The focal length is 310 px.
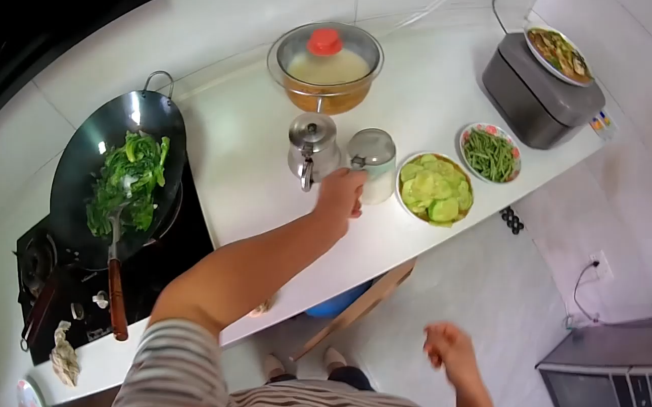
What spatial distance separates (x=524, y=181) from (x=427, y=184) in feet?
0.970

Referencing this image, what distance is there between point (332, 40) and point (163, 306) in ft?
1.974

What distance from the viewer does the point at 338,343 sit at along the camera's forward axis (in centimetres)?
133.0

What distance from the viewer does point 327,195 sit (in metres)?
0.420

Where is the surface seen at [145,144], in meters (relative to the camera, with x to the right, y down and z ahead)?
(-0.404, -0.133, 0.596)

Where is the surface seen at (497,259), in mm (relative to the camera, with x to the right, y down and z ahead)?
(882, 288, 1418)

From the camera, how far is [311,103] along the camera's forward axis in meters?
0.685

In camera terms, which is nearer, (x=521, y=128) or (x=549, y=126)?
(x=549, y=126)

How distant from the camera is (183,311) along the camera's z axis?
288 millimetres

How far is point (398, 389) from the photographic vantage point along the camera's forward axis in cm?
119.3

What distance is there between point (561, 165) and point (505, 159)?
8.87 inches

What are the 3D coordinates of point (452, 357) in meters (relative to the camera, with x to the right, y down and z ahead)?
(0.185, 0.232, 0.396)

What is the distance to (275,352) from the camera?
1.271m

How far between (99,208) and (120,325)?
14.50 inches

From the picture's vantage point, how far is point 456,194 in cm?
60.8

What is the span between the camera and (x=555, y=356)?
114.3 centimetres

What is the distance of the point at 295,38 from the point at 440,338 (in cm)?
75.3

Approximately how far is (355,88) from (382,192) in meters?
0.283

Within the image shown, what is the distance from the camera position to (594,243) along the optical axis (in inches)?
40.18
